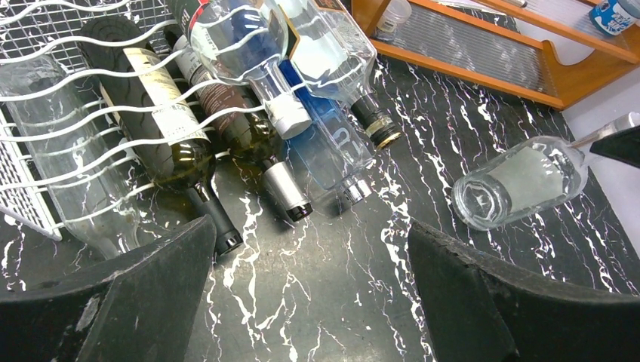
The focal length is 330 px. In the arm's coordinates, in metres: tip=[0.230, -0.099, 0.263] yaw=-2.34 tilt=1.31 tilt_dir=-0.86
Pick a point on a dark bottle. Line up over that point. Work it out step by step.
Dark bottle: at (245, 131)
Spot straight below the gripper: (237, 286)
Error right in the image: about -0.014 m (measured in the arm's xy plane; from this camera angle, the point appears right of the landing spot)
Error up in the image: about 0.163 m
Image right, in the arm's axes = (cos(yaw), sin(yaw)) = (cos(-2.34), sin(-2.34)) = (-0.696, -0.718)
Image up, in the arm's axes = (-sin(yaw), cos(yaw)) = (0.718, -0.696)
Move = error right * image right + error up * image up = -0.014 * (-0.696, -0.718) + 0.163 * (0.718, -0.696) = (0.127, -0.103) m
Goal = tip + move = (0.230, -0.099) + (0.127, -0.103) = (0.357, -0.202) m
Distance to move = sqrt(0.127^2 + (-0.103)^2) = 0.164 m
Already lined up (within 0.02 m)? 0.164 >= 0.02, so no
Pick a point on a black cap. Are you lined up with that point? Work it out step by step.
Black cap: at (299, 213)
Spot straight below the gripper: (237, 286)
Error right in the image: about 0.055 m
Error up in the image: about 0.077 m
Image right, in the arm's axes = (cos(yaw), sin(yaw)) = (cos(-2.34), sin(-2.34)) = (-0.696, -0.718)
Image up, in the arm's axes = (-sin(yaw), cos(yaw)) = (0.718, -0.696)
Move = error right * image right + error up * image up = 0.055 * (-0.696, -0.718) + 0.077 * (0.718, -0.696) = (0.017, -0.093) m
Goal = tip + move = (0.230, -0.099) + (0.017, -0.093) = (0.247, -0.192) m
Distance to move = sqrt(0.017^2 + (-0.093)^2) = 0.095 m
Lined up (within 0.02 m)? 0.095 >= 0.02, so no
